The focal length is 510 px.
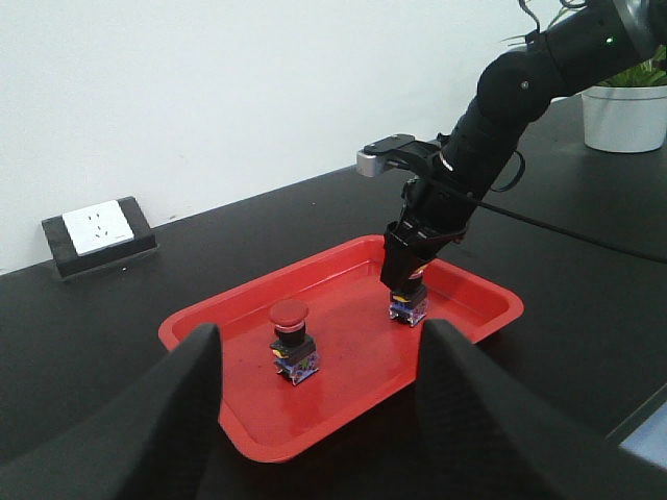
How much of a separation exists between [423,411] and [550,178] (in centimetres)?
91.2

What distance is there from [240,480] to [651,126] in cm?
95.8

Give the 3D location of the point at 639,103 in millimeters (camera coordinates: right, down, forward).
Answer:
(578, -226, 957)

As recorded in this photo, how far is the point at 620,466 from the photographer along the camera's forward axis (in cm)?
6.6

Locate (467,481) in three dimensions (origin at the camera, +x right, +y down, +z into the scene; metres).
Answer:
(0.025, 0.044, 0.090)

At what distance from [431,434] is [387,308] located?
1.646ft

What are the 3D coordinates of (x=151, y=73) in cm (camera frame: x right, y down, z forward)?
(-28.2, -25.0, 84.4)

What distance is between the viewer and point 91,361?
0.58 metres

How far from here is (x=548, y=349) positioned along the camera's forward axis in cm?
51.8

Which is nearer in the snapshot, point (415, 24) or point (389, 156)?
point (389, 156)

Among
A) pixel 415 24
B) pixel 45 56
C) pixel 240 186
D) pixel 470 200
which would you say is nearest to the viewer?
pixel 470 200

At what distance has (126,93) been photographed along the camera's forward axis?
0.83m

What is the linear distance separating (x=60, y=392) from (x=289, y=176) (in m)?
0.62

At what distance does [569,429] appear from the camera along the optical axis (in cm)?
7.7

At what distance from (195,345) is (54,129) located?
811mm

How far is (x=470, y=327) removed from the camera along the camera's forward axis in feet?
1.83

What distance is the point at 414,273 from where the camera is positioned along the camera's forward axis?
0.54m

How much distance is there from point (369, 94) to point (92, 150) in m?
0.57

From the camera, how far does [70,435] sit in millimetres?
73

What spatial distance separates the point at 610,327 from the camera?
53.8 centimetres

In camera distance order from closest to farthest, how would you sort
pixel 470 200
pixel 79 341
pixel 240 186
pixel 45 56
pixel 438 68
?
pixel 470 200
pixel 79 341
pixel 45 56
pixel 240 186
pixel 438 68

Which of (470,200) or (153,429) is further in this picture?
(470,200)

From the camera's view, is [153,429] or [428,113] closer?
[153,429]
